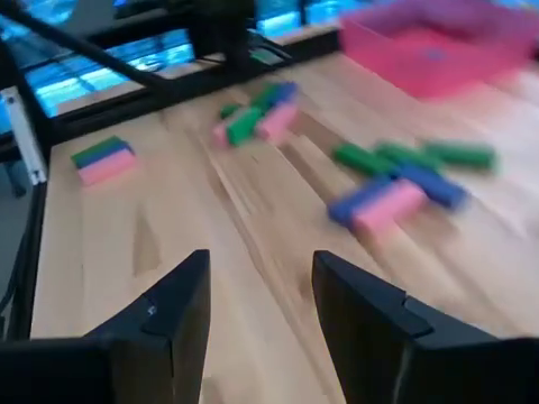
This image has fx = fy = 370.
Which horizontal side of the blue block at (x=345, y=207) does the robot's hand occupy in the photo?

Left

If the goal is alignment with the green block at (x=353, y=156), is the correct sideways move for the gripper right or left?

Right

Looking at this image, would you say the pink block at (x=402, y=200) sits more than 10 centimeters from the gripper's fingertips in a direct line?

Yes

